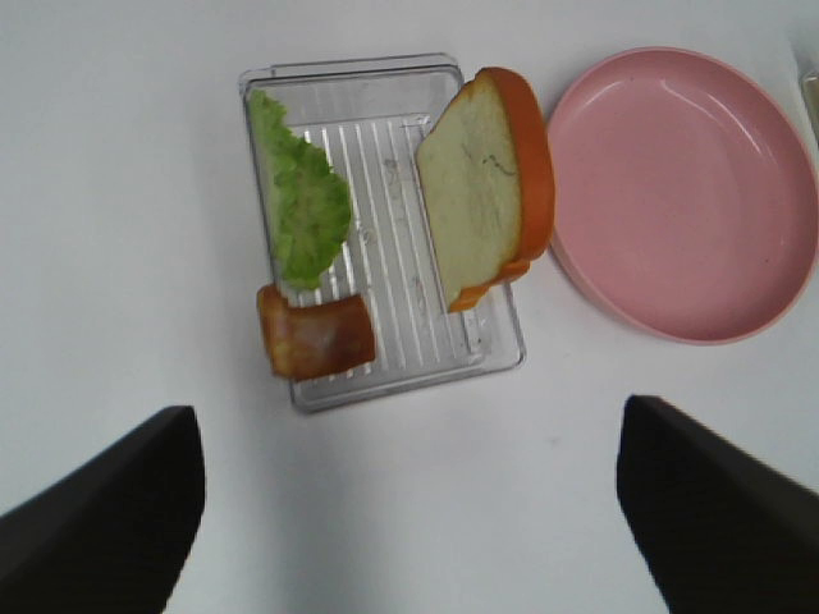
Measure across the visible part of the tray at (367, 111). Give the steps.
Physical size ≈ 20.1 cm
Edges: (340, 61), (411, 388)
Size in the image = √((411 - 340)² + (388 - 61)²) = 335 px
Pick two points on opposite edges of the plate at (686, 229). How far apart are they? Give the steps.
Physical size ≈ 20.6 cm
Edges: (678, 50), (691, 341)
Size in the image = √((691 - 678)² + (341 - 50)²) = 291 px
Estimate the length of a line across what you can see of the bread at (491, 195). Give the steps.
Physical size ≈ 10.3 cm
Edges: (468, 83), (508, 278)
Size in the image = √((508 - 468)² + (278 - 83)²) = 199 px
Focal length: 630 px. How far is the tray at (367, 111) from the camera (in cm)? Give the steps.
Depth = focal length · physical size / size in the image = 630 · 20.1 / 335 = 37.8 cm
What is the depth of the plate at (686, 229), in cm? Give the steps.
Depth = focal length · physical size / size in the image = 630 · 20.6 / 291 = 44.6 cm
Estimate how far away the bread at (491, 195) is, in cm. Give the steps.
Depth = focal length · physical size / size in the image = 630 · 10.3 / 199 = 32.6 cm
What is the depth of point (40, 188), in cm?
36.6
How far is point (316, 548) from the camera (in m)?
0.355
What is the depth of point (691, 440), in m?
0.098
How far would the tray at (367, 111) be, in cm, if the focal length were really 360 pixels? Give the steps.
Depth = focal length · physical size / size in the image = 360 · 20.1 / 335 = 21.6 cm
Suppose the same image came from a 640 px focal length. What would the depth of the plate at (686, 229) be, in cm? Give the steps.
Depth = focal length · physical size / size in the image = 640 · 20.6 / 291 = 45.3 cm
